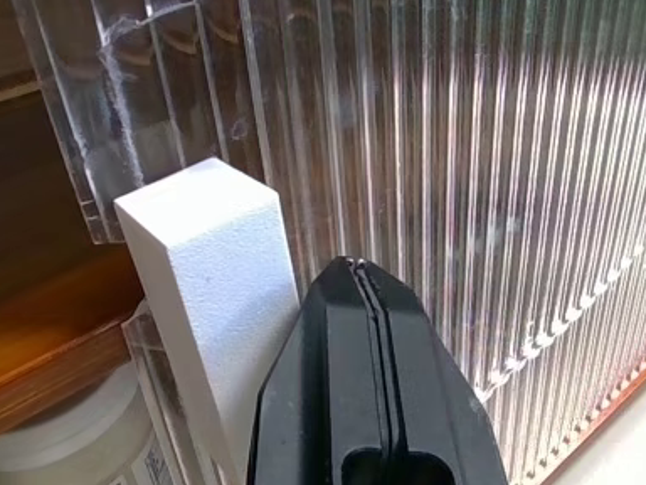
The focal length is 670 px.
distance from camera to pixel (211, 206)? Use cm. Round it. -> 9 cm
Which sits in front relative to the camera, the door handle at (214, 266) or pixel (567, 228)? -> the door handle at (214, 266)
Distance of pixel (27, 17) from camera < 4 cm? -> no
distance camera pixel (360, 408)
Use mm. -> 73 mm
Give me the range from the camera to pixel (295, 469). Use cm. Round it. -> 7 cm
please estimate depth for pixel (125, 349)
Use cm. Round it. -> 12 cm
